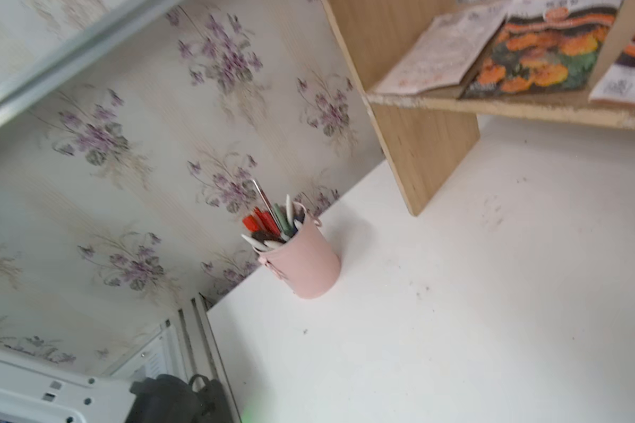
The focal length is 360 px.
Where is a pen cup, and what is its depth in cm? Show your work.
Position in the image: (303, 262)
Endpoints: (282, 279), (322, 234)
Apparent span = sqrt((322 - 282)^2 + (279 - 234)^2) = 60 px
Real span: about 8.6 cm
Distance from the camera = focal length * real span / apparent span = 360 * 8.6 / 60 = 51.6 cm
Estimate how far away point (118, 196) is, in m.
0.566
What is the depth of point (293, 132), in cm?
67.4
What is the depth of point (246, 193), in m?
0.677
